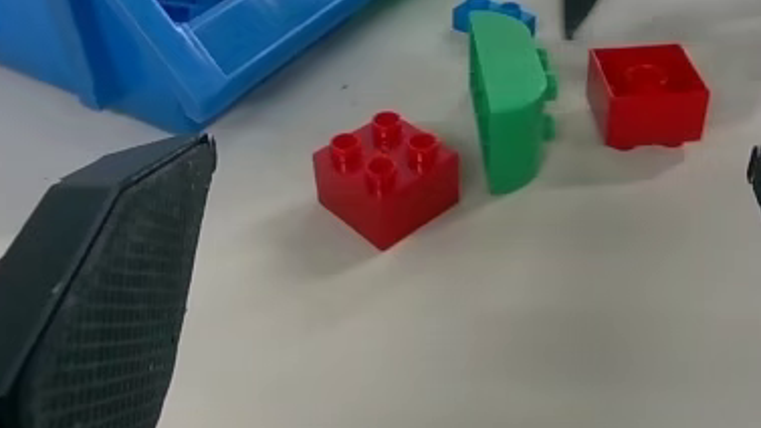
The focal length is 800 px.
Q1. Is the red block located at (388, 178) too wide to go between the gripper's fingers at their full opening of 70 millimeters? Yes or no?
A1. no

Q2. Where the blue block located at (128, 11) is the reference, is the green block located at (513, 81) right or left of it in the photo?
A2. right

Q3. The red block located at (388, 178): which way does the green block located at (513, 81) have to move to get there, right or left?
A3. left

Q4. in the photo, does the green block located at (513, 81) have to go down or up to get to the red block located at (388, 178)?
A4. down

